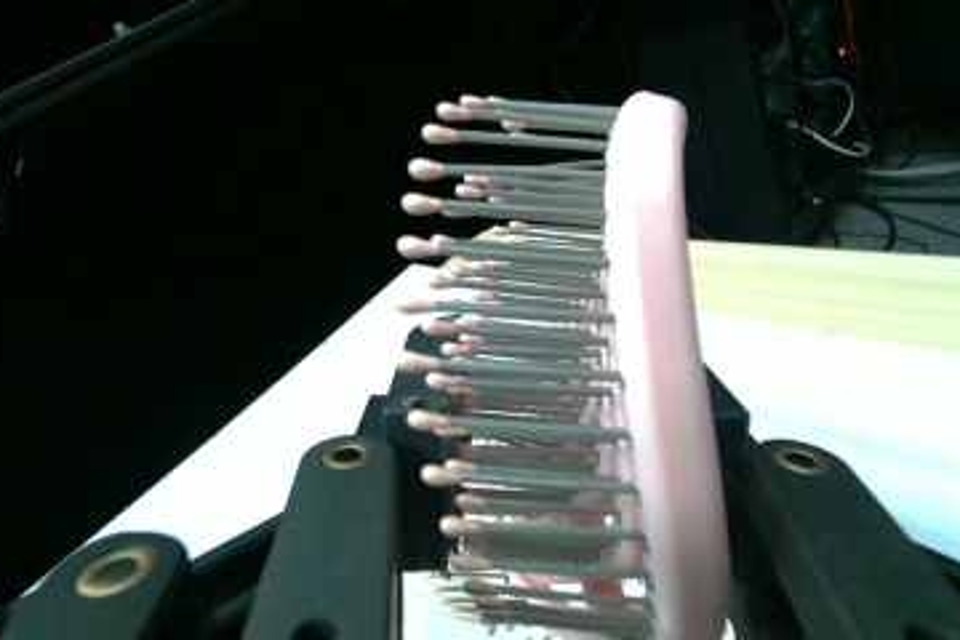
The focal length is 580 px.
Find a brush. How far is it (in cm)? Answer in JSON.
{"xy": [572, 361], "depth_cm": 7.8}
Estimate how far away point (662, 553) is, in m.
0.063
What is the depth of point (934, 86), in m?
1.398
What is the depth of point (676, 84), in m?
1.173
